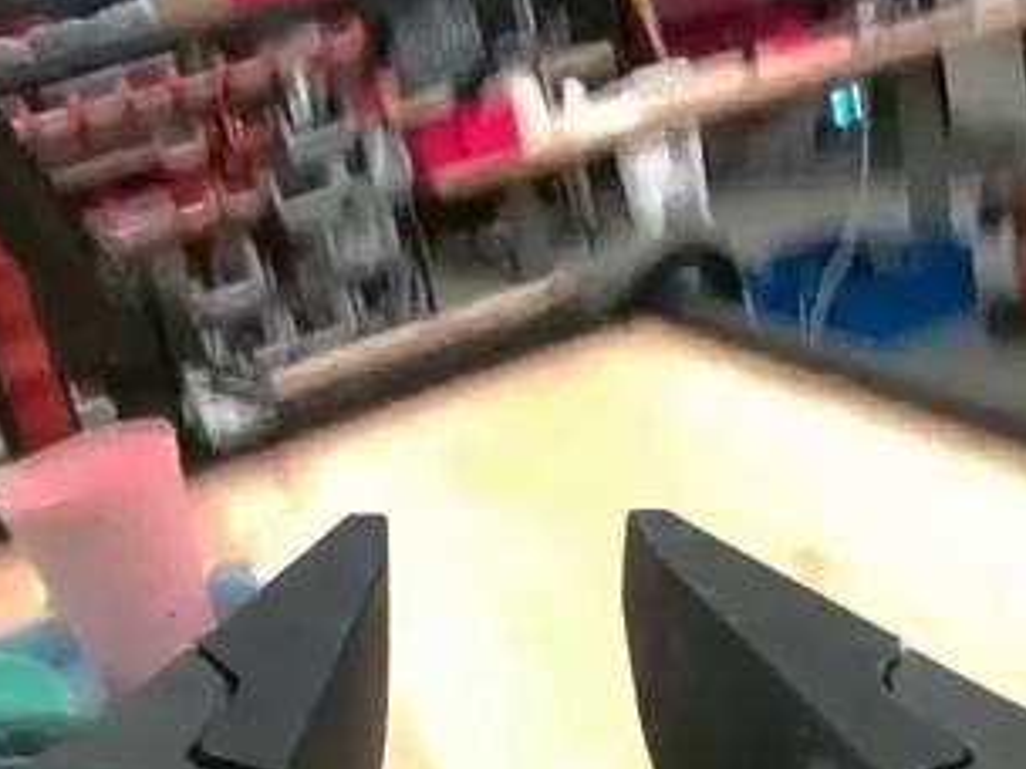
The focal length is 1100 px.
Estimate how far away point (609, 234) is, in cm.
363.0
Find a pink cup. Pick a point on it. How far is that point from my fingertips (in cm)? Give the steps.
Where the fingertips would meet: at (501, 553), depth ≈ 10.9 cm
Pink cup: at (65, 507), depth ≈ 44.3 cm
Forward = object depth − fingertip depth = 44.3 − 10.9 = 33.4 cm
Right of the fingertips ≈ -14.4 cm
Down from the fingertips ≈ 3.9 cm
Straight-line distance = √(forward² + right² + down²) = √(33.4² + (-14.4)² + 3.9²) = 36.6 cm
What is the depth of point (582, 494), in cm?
56.8
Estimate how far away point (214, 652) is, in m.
0.07
